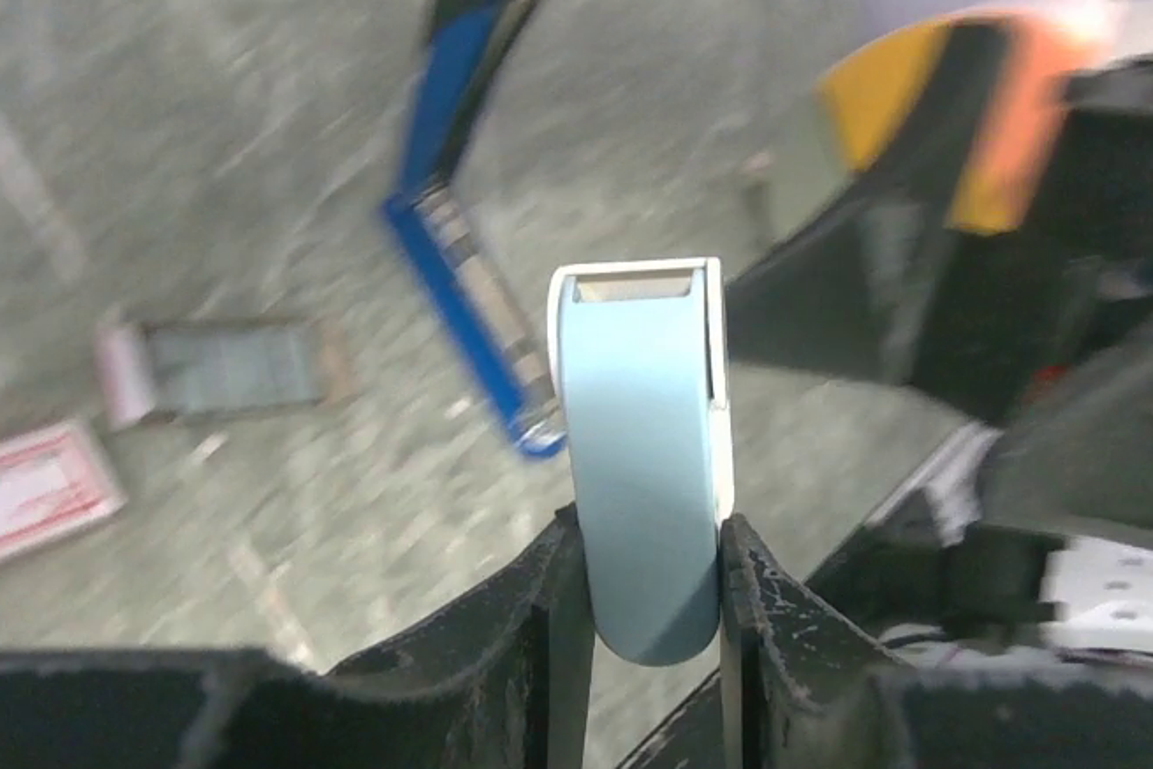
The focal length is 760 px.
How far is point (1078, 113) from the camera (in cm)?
19.7
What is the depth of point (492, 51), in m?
0.28
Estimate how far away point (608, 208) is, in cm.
46.3
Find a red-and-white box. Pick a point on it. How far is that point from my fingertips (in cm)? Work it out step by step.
Where the fingertips would meet: at (662, 516), depth ≈ 14.9 cm
Red-and-white box: at (34, 488), depth ≈ 26.3 cm
Ahead = object depth − fingertip depth = 26.3 − 14.9 = 11.4 cm
Right of the fingertips ≈ -22.5 cm
Down from the fingertips ≈ 0.4 cm
Straight-line distance = √(ahead² + right² + down²) = √(11.4² + (-22.5)² + 0.4²) = 25.2 cm
